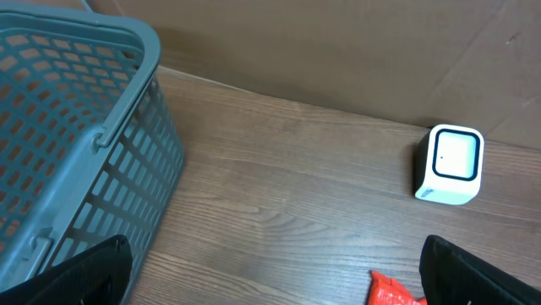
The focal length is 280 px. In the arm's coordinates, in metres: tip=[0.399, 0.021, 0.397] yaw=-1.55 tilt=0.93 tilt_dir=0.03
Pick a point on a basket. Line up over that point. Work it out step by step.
Basket: pixel (93, 152)
Spot straight below the gripper: (271, 286)
Offset right in the image ≈ -0.176 m
Offset up in the image ≈ 0.108 m
Image right, in the arm's axes = (cos(yaw), sin(yaw)) = (cos(-1.55), sin(-1.55)) = (0.021, -1.000)
Image up, in the arm's axes = (-sin(yaw), cos(yaw)) = (1.000, 0.021)
Move = offset right × image right + offset up × image up = -0.176 × (0.021, -1.000) + 0.108 × (1.000, 0.021) = (0.104, 0.178) m
New position = tip + move = (0.399, 0.021) + (0.104, 0.178) = (0.503, 0.199) m
Distance to move = √(0.104² + 0.178²) = 0.206 m
Lined up already (within 0.02 m)? 0.206 ≥ 0.02, so no
